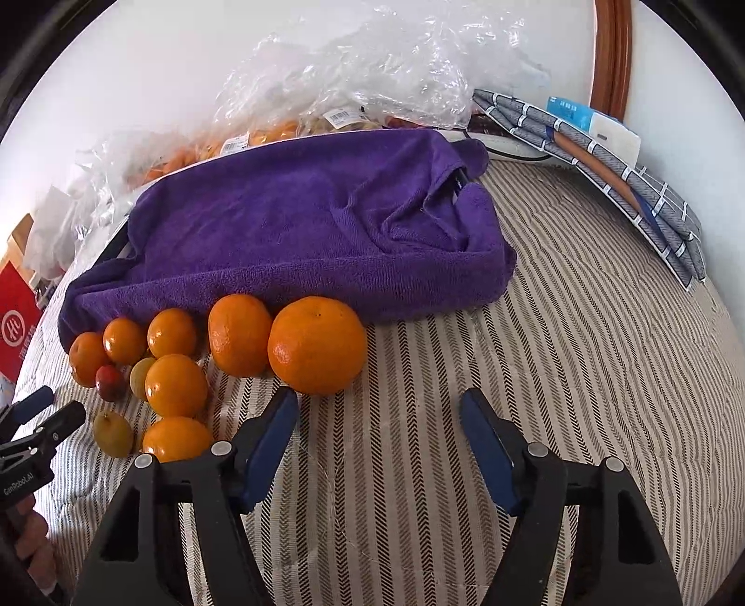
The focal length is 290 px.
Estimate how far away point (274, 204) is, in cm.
22.4
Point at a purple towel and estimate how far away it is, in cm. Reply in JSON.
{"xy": [353, 217], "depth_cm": 19.0}
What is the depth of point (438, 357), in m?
0.135
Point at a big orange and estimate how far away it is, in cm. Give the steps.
Location: (316, 339)
Edge pixels: (269, 335), (366, 356)
Size in pixels = sqrt((366 - 269)^2 + (356 - 335)^2) = 99 px
Actual size: about 4.0 cm
Distance = focal length * actual size / size in pixels = 290 * 4.0 / 99 = 11.7 cm
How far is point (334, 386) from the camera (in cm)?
11.3
